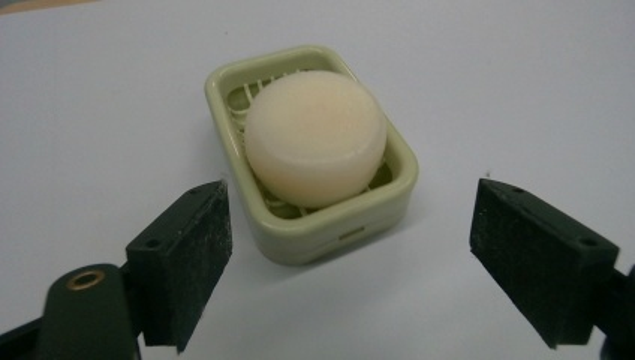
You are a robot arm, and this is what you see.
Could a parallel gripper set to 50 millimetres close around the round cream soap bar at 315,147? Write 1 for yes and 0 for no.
0

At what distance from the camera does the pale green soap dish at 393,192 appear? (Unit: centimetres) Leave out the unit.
14.9

